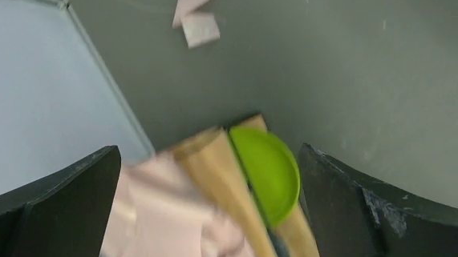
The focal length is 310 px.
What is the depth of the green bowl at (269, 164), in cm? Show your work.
Actual size ≈ 12.7 cm
Opposite edges: (255, 129), (288, 213)
Size in the image = √((288 − 255)² + (213 − 129)²) = 90 px
Depth = focal length × actual size / size in the image = 310 × 12.7 / 90 = 43.7 cm
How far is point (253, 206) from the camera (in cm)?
32.6
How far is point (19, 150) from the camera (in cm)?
41.9
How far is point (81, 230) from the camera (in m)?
0.11
